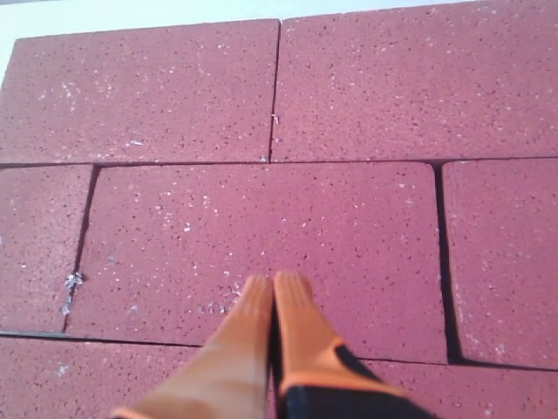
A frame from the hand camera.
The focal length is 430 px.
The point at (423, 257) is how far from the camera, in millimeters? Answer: ~254mm
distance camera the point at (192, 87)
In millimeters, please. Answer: ~327mm
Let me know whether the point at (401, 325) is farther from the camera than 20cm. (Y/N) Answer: Y
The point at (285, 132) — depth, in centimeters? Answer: ~29.8cm
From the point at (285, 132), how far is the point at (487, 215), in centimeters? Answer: ~13.7cm
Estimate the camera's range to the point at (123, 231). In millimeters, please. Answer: ~301mm
